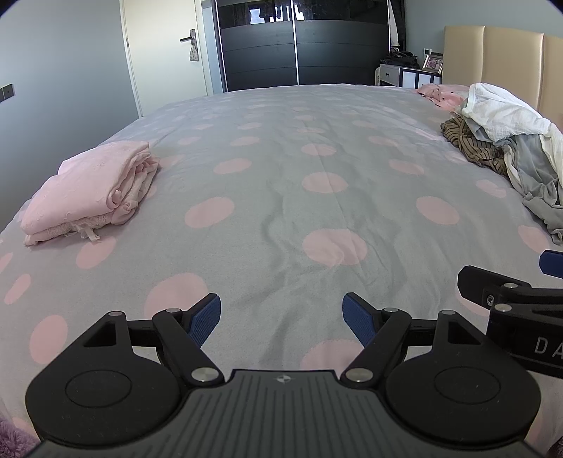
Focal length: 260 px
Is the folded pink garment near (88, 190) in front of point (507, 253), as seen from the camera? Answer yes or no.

No.

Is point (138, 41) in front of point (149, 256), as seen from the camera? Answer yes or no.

No.

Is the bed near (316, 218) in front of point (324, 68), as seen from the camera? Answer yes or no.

Yes.

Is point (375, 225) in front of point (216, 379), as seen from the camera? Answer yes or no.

No.

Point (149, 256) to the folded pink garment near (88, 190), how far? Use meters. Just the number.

0.150

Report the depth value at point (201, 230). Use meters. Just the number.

0.305

